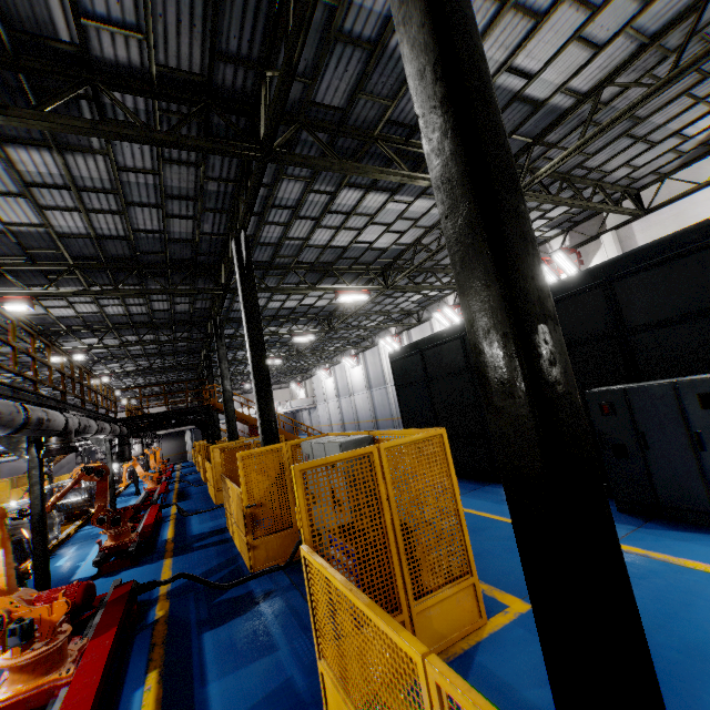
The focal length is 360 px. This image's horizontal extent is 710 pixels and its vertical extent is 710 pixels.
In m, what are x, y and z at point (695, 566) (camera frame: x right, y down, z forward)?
(4.24, 2.64, 4.43)

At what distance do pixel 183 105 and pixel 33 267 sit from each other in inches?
337

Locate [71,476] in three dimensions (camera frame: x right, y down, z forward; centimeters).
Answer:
(-1861, 798, 2331)

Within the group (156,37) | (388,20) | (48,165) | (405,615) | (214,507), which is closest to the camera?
(405,615)

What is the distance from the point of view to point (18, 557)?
901 centimetres

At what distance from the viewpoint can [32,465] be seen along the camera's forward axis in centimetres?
700

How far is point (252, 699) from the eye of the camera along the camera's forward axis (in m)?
3.62

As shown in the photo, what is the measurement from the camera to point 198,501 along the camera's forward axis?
15.1 meters

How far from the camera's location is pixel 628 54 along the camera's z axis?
7.86m

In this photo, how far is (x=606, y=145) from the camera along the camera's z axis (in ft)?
36.0

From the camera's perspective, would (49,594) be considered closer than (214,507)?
Yes

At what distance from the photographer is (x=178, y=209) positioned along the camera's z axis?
10.2m

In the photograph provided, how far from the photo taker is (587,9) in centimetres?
660

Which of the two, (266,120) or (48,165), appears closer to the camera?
(266,120)

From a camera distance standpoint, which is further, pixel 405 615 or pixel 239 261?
pixel 239 261

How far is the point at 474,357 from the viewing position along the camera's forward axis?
247 centimetres

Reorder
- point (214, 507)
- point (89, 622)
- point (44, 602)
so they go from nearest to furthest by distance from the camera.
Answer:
point (44, 602) → point (89, 622) → point (214, 507)

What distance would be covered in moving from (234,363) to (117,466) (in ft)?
47.9

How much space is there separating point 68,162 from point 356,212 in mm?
7748

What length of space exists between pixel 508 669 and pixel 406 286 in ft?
52.3

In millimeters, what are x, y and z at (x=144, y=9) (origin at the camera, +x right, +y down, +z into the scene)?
(-3167, -5206, 5348)

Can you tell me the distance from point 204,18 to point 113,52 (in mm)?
1673

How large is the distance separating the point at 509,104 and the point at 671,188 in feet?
31.3
